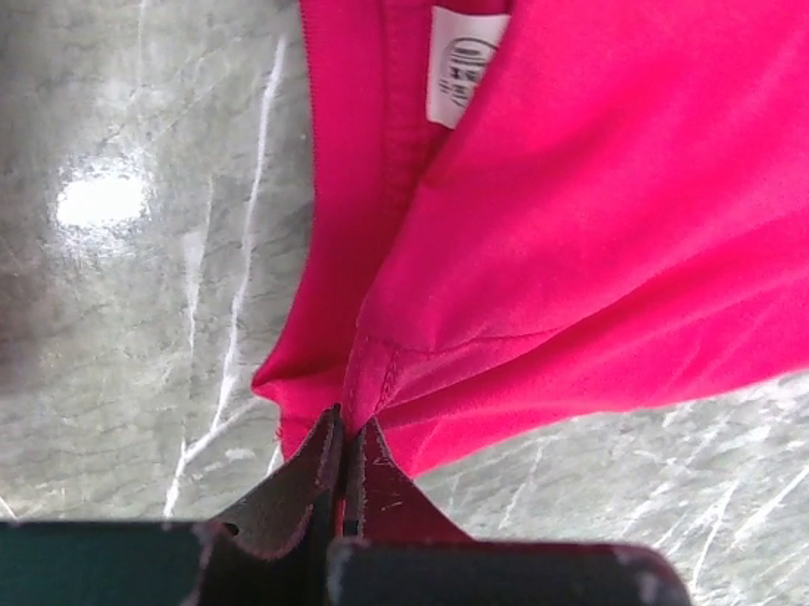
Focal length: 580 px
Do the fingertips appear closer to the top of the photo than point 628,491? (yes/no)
Yes
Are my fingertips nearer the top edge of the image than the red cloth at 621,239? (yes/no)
No
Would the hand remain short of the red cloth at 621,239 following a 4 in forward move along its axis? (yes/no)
No
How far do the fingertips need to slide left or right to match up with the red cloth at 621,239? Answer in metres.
0.074 m to the right
